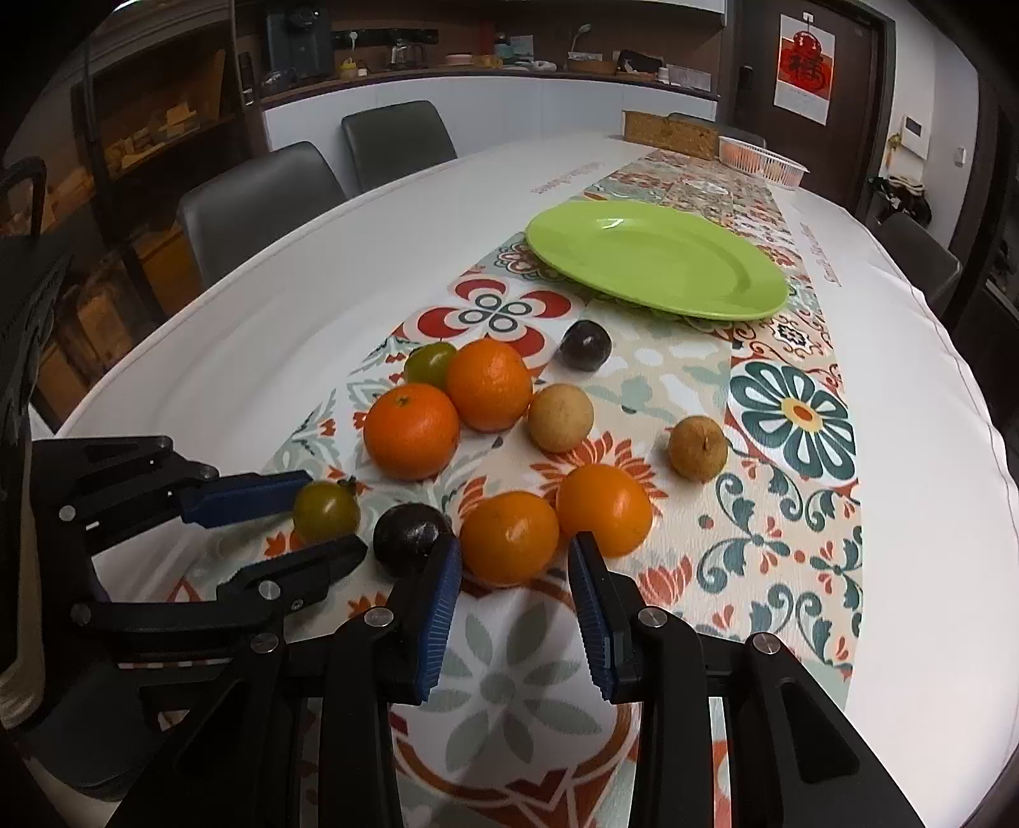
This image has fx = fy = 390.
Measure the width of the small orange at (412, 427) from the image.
3.9 cm
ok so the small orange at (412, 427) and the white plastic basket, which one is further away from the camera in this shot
the white plastic basket
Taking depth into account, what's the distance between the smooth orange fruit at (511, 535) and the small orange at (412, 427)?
5.7 cm
